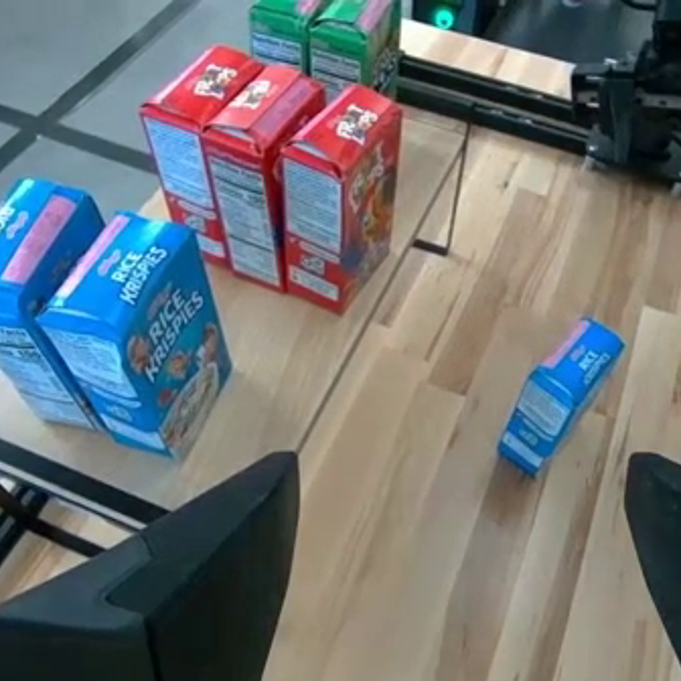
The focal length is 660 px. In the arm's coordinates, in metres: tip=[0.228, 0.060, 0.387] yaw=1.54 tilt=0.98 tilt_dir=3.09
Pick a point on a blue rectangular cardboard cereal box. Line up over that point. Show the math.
Blue rectangular cardboard cereal box: at (5, 274)
Going straight down, the gripper lands: below the image
Offset right in the image ≈ -0.189 m
Offset up in the image ≈ 0.157 m
Image right, in the arm's axes = (cos(yaw), sin(yaw)) = (cos(1.54), sin(1.54)) = (0.031, 1.000)
Image up, in the arm's axes = (-sin(yaw), cos(yaw)) = (-1.000, 0.031)
Move = offset right × image right + offset up × image up = -0.189 × (0.031, 1.000) + 0.157 × (-1.000, 0.031) = (-0.163, -0.184) m
Target = tip + move = (0.228, 0.060) + (-0.163, -0.184) = (0.065, -0.124) m
Length of the move = √((-0.163)² + (-0.184)²) = 0.246 m
Lined up before moving (within 0.02 m)? 0.246 ≥ 0.02, so no
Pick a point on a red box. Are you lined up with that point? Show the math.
Red box: at (278, 102)
Going straight down, the gripper lands: below the image
Offset right in the image ≈ -0.083 m
Offset up in the image ≈ 0.294 m
Image right, in the arm's axes = (cos(yaw), sin(yaw)) = (cos(1.54), sin(1.54)) = (0.031, 1.000)
Image up, in the arm's axes = (-sin(yaw), cos(yaw)) = (-1.000, 0.031)
Move = offset right × image right + offset up × image up = -0.083 × (0.031, 1.000) + 0.294 × (-1.000, 0.031) = (-0.297, -0.074) m
Target = tip + move = (0.228, 0.060) + (-0.297, -0.074) = (-0.069, -0.014) m
Length of the move = √((-0.297)² + (-0.074)²) = 0.306 m
Lined up (within 0.02 m)? 0.306 ≥ 0.02, so no
